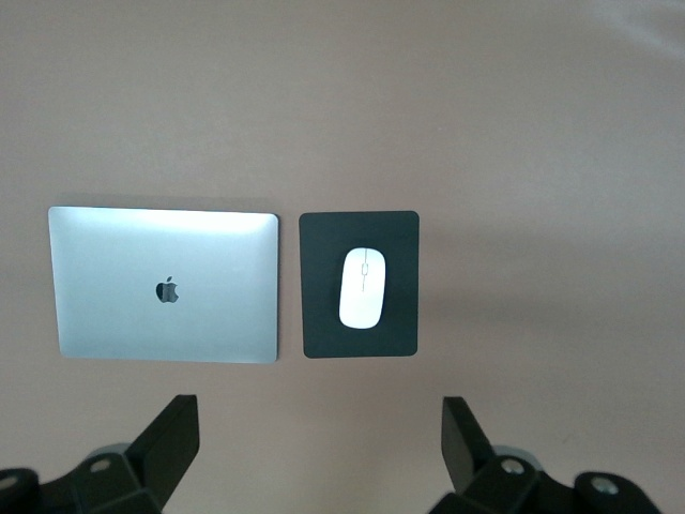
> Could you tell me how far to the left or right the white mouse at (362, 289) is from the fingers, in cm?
right: 3.2 cm
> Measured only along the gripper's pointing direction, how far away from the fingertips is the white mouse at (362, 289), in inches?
15.5 in
